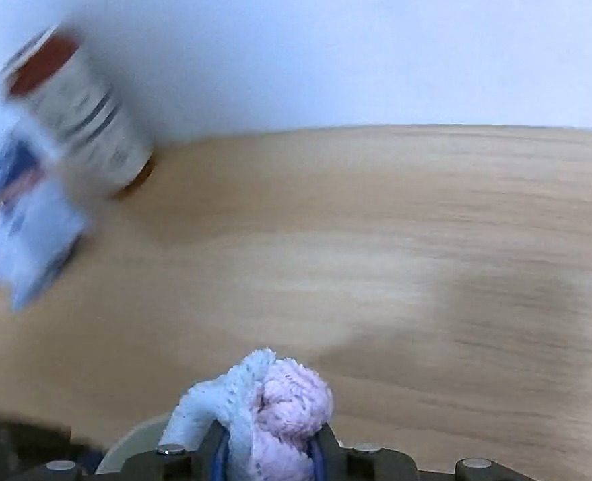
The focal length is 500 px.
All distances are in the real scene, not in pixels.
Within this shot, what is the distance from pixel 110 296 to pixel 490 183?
1.154ft

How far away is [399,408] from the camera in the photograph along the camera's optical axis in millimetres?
298

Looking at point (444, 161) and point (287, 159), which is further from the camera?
point (287, 159)

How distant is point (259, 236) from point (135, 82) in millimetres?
221

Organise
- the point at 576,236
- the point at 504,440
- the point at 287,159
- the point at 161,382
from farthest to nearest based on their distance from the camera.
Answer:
the point at 287,159, the point at 161,382, the point at 576,236, the point at 504,440

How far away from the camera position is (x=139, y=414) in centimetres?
36.4

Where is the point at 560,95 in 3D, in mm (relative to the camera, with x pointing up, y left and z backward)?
(117, -202, -340)

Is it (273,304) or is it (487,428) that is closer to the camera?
(487,428)

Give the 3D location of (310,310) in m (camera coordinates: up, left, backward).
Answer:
(-0.051, -0.010, -0.366)

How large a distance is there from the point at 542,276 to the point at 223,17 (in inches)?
12.52

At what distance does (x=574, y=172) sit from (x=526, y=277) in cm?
10.7

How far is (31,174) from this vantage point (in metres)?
0.477

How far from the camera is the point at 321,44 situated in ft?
1.279

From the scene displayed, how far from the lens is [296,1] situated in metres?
0.362

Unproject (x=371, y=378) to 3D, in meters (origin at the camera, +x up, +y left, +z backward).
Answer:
(-0.089, -0.050, -0.317)

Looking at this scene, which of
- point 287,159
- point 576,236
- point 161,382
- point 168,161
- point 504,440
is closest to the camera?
point 504,440

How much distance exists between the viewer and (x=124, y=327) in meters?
0.426

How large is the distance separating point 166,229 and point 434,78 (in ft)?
0.931

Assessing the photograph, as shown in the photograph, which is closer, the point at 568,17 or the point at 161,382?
the point at 568,17

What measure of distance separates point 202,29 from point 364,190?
0.198m

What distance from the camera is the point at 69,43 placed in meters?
0.415

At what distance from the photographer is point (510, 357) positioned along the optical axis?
0.292 m

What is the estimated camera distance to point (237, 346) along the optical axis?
37.0cm
